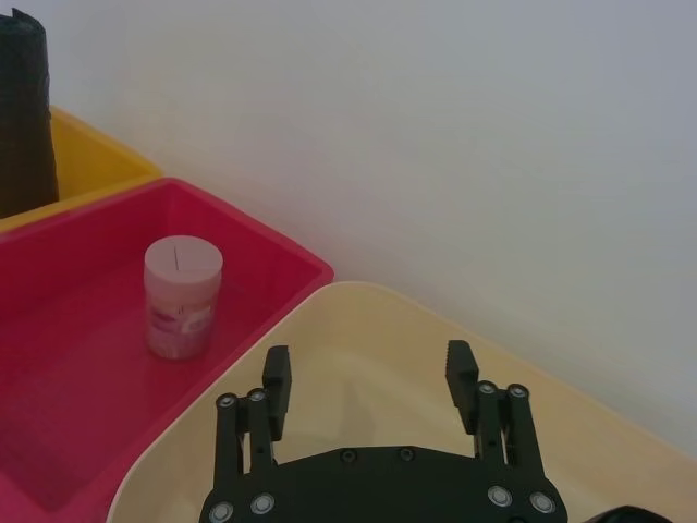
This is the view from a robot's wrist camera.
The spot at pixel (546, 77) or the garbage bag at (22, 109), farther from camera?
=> The garbage bag at (22, 109)
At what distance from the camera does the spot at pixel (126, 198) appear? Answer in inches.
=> Roughly 13.0 in
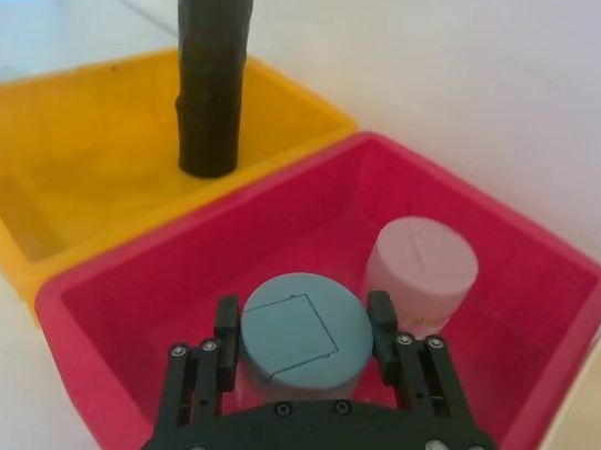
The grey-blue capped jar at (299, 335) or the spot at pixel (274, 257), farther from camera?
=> The spot at pixel (274, 257)
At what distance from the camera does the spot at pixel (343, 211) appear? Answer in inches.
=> Roughly 12.9 in
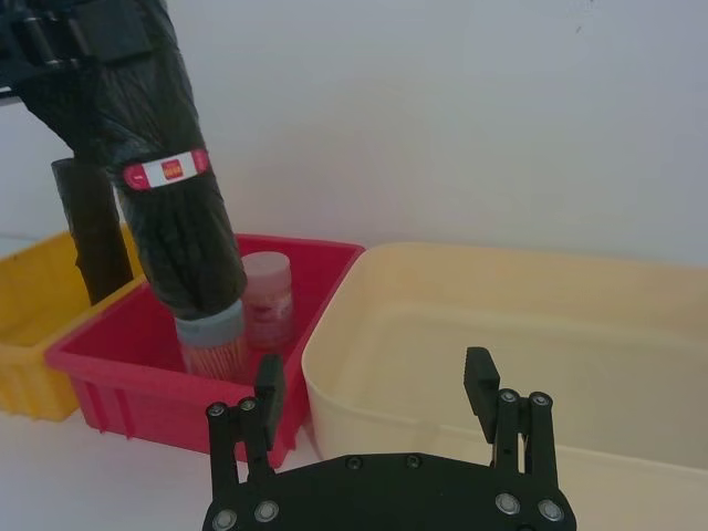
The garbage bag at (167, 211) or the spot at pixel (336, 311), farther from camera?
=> The spot at pixel (336, 311)
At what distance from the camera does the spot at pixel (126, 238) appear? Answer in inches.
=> Roughly 20.5 in
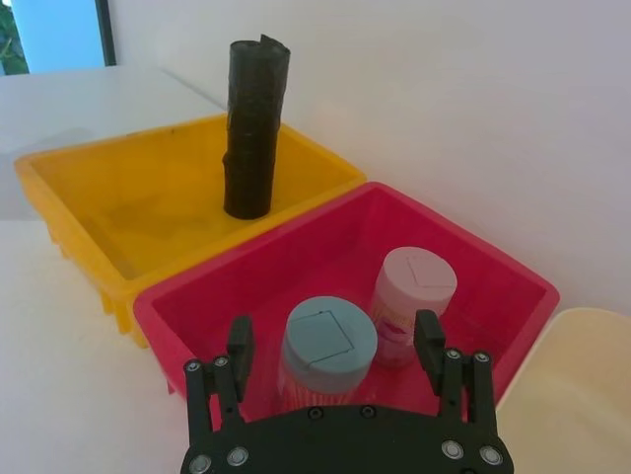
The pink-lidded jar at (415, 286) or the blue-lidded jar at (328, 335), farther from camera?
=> The pink-lidded jar
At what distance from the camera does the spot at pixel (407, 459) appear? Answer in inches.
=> Roughly 3.8 in
